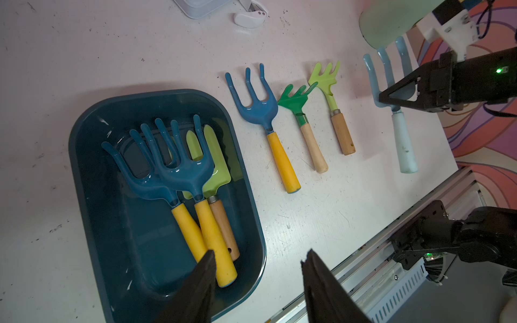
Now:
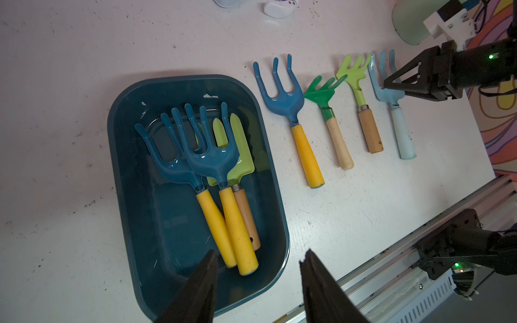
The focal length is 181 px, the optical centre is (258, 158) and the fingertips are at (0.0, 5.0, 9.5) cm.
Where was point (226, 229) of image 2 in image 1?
[203, 242]
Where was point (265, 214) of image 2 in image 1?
[243, 222]
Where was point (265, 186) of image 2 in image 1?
[241, 195]
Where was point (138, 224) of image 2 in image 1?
[108, 244]
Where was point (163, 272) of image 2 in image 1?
[139, 292]
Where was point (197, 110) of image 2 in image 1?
[168, 124]
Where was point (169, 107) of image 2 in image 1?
[138, 123]
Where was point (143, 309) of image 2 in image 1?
out of view
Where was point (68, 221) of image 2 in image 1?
[31, 249]
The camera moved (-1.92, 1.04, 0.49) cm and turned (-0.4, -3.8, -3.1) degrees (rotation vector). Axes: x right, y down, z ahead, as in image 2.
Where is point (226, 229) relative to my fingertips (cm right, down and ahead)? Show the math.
Match in image 1: (203, 242)
Lens distortion: small
Corrected for the turn = (203, 242) rotated by (0.4, 3.8, 3.1) degrees = (212, 236)
Disparity in x = 212 - 226 = -14 px
Pixels from centre = 212 - 258 = -46 px
Depth = (focal length * move right - pixels from centre * move ahead) / disparity = (181 * (-1.92) - (-46) * 0.49) / (-14) = (-347.52 - (-22.54)) / (-14) = -324.98 / (-14) = 23.2 cm
Right of the camera ~ -4.1 cm
Down from the camera ~ 8.6 cm
From the fingertips = (right, down, depth) - fingertips = (-4.1, 8.6, 23.2) - (0.0, 5.0, 9.5) = (-4.1, 3.6, 13.7) cm
Is that point where the fingertips would close? no
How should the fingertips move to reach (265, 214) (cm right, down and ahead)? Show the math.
Match in image 1: (243, 222)
Lens distortion: small
Corrected for the turn = (243, 222) rotated by (0.4, 3.8, 3.1) degrees = (252, 220)
Disparity in x = 252 - 265 = -13 px
Pixels from centre = 252 - 258 = -6 px
Depth = (focal length * move right - pixels from centre * move ahead) / disparity = (181 * (-1.92) - (-6) * 0.49) / (-13) = (-347.52 - (-2.94)) / (-13) = -344.58 / (-13) = 26.5 cm
Right of the camera ~ 1.0 cm
Down from the camera ~ 7.6 cm
From the fingertips = (right, down, depth) - fingertips = (1.0, 7.6, 26.5) - (0.0, 5.0, 9.5) = (1.0, 2.6, 17.0) cm
Is that point where the fingertips would close? no
